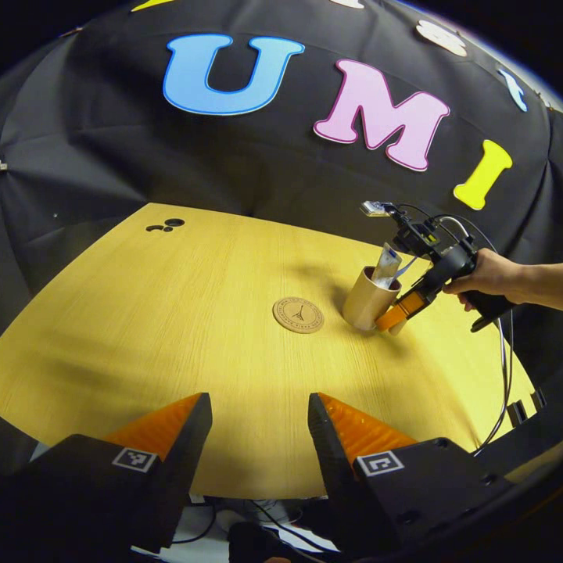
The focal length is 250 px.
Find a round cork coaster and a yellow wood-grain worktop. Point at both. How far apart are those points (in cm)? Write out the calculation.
Round cork coaster: pixel (299, 314), depth ≈ 39.8 cm
Yellow wood-grain worktop: pixel (172, 328), depth ≈ 32.0 cm
Offset across the image ≈ 18.2 cm
Depth offset = 39.8 - 32.0 = 7.8 cm
Straight-line distance = √(offset across the image² + depth offset²) = √(18.2² + 7.8²) = 19.8 cm
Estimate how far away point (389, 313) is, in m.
0.345
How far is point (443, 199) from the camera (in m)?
0.550
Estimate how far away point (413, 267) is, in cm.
65.8
